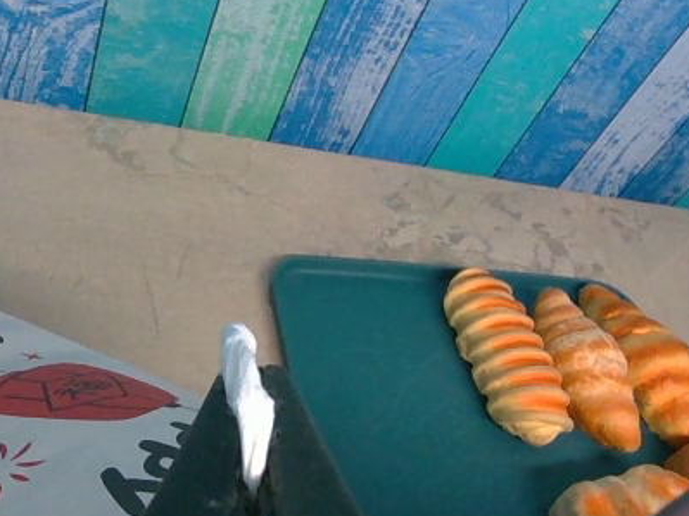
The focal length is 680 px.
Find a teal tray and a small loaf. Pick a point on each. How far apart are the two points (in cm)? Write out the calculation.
Teal tray: at (455, 489), depth ≈ 45.5 cm
Small loaf: at (662, 359), depth ≈ 54.9 cm
Gap across the image ≈ 20.9 cm
Depth gap = 54.9 − 45.5 = 9.4 cm
Distance = √(gap across the image² + depth gap²) = √(20.9² + 9.4²) = 22.9 cm
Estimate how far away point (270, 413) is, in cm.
7.6
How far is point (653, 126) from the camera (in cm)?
77.3
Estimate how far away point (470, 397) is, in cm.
51.5
